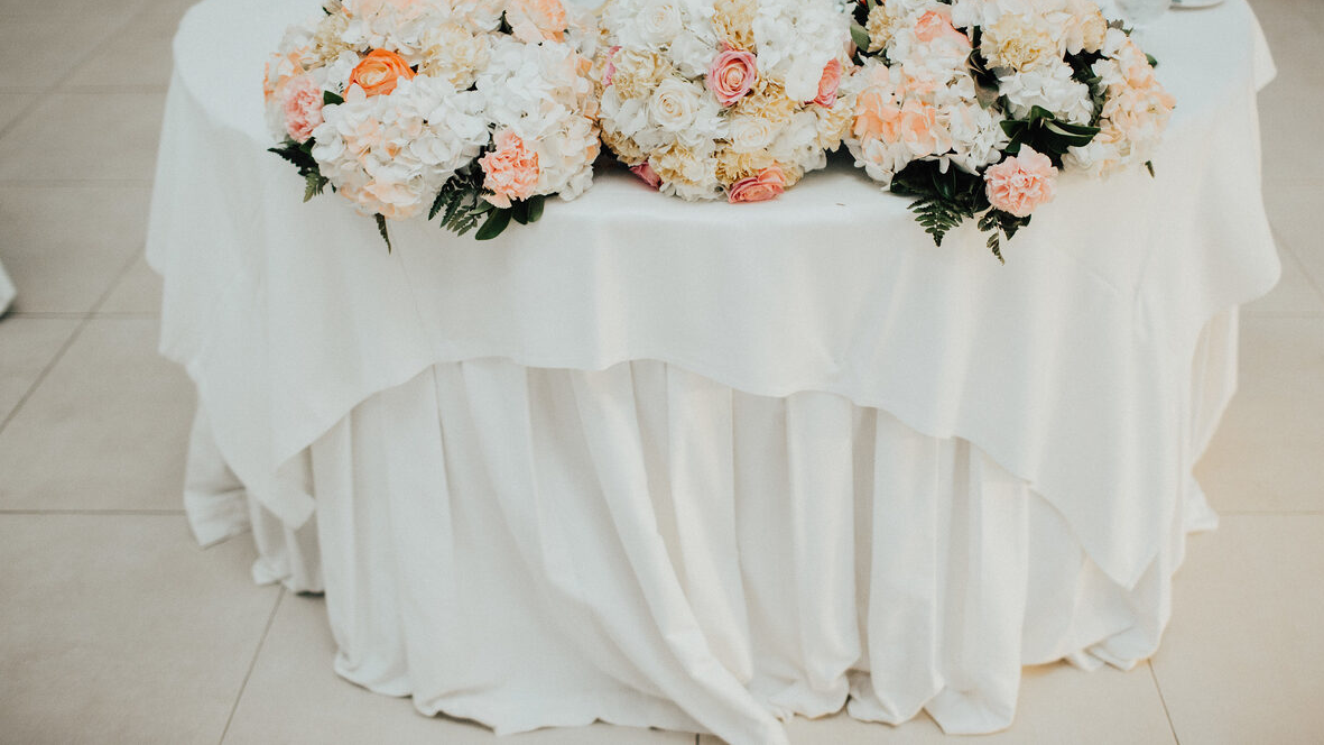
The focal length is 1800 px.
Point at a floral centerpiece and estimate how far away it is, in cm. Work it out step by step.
Pixel: (436, 94)
Opposite edges: (267, 69), (596, 123)
Size in pixels = sqrt((596 - 267)^2 + (123 - 69)^2) = 333 px
Real size: about 38.5 cm
Depth = focal length * real size / size in pixels = 1800 * 38.5 / 333 = 208.1 cm
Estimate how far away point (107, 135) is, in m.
3.997
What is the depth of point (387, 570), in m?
2.433
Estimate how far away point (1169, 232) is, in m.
2.232
